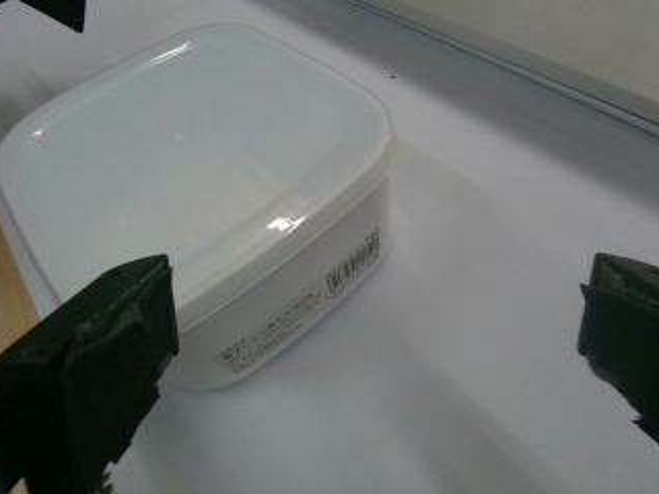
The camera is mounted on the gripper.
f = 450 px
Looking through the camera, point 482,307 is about 168 mm away.
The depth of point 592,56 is 218 mm.
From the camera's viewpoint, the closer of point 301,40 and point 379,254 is point 379,254.
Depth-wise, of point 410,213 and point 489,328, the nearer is point 489,328.
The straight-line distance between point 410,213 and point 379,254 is 30 mm.
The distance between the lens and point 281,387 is 164 mm.
